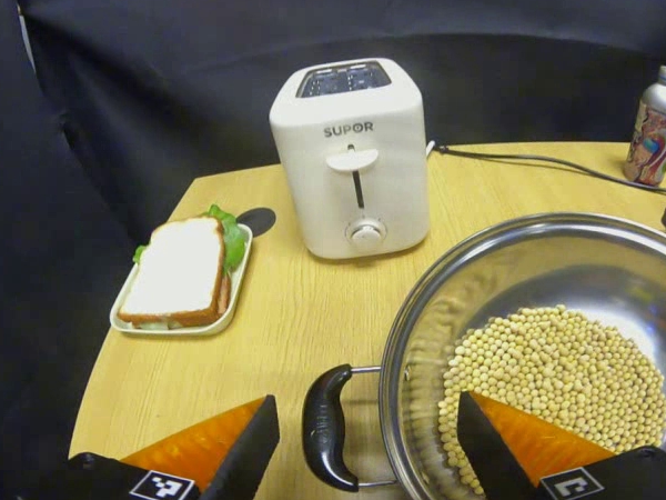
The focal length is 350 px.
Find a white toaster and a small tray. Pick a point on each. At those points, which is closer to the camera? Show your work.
White toaster: at (349, 116), depth ≈ 22.1 cm
Small tray: at (215, 327), depth ≈ 26.0 cm
Depths: 22.1 < 26.0
Answer: white toaster
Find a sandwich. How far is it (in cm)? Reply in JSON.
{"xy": [191, 257], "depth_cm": 29.1}
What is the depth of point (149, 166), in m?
0.501
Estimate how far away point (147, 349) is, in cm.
26.2
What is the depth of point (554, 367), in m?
0.202
